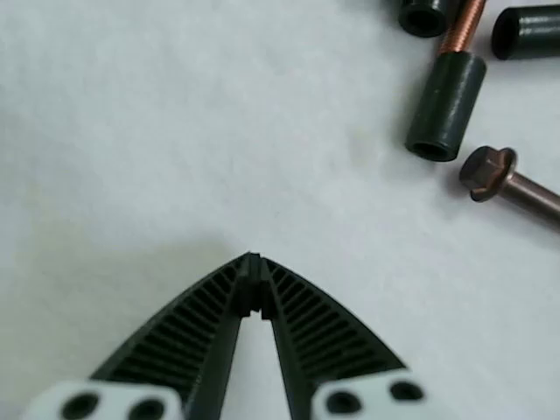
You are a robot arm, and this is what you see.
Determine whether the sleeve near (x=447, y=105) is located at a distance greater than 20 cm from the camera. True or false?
False.

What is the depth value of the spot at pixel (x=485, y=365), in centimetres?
13.6 cm.

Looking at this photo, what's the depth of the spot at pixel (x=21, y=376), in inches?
5.4 in.

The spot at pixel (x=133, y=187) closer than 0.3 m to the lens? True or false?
True.

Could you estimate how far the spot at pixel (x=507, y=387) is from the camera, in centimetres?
13.5 cm.

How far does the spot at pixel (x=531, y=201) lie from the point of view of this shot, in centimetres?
13.5 cm.

